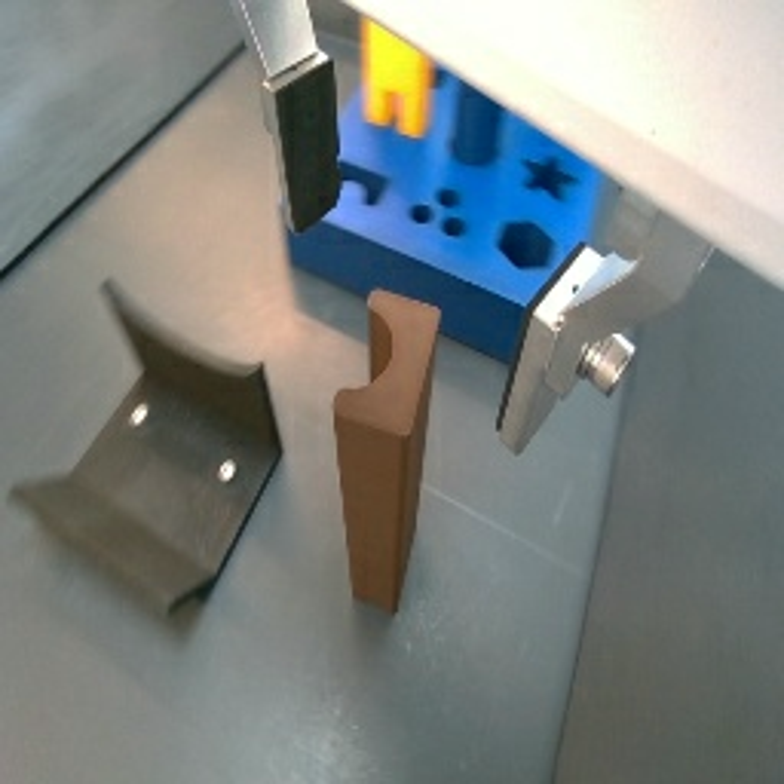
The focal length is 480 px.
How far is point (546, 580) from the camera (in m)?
0.295
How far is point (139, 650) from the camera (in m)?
0.274
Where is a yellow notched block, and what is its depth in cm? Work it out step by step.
Location: (396, 78)
Opposite edges: (362, 78), (430, 78)
Apparent size = 430 - 362 = 68 px
True size ≈ 5.8 cm
Distance = focal length * true size / apparent size = 480 * 5.8 / 68 = 40.9 cm
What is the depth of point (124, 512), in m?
0.303
